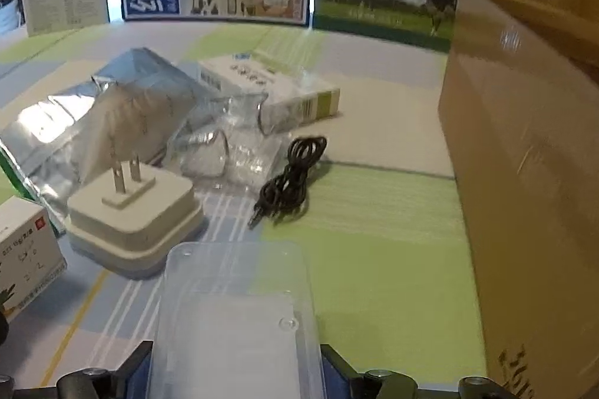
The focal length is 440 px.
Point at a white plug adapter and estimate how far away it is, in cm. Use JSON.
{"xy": [136, 210], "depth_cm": 22.0}
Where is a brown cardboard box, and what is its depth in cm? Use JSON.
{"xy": [578, 136], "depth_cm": 11.3}
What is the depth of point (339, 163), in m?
0.305
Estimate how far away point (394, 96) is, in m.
0.392
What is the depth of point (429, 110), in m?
0.375
